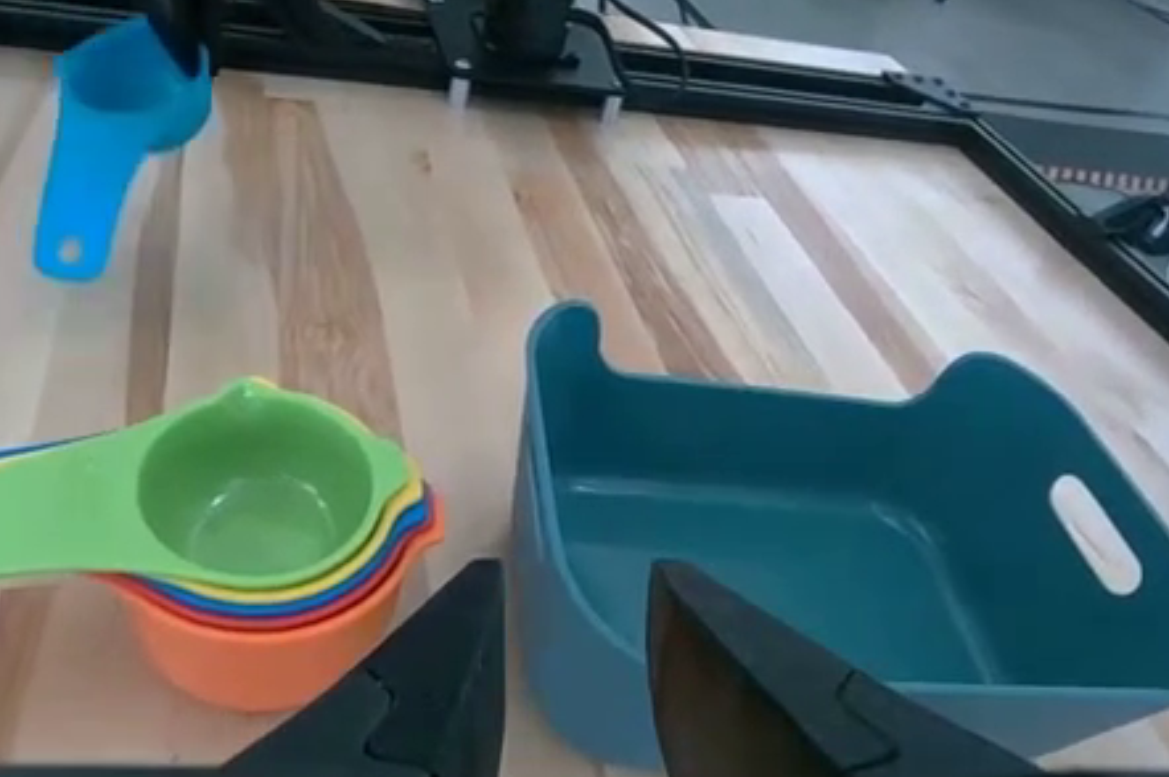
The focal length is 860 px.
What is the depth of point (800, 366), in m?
0.428
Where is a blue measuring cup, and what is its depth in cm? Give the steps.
Location: (130, 104)
Edges: (37, 227), (162, 46)
Apparent span = √((162 - 37)² + (227 - 46)²) = 220 px
Physical span ≈ 9.2 cm
Depth = focal length · physical span / apparent span = 860 · 9.2 / 220 = 36.0 cm
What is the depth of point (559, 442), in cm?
31.8
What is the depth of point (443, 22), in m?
0.581
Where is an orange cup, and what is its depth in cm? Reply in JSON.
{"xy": [241, 669], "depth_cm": 21.9}
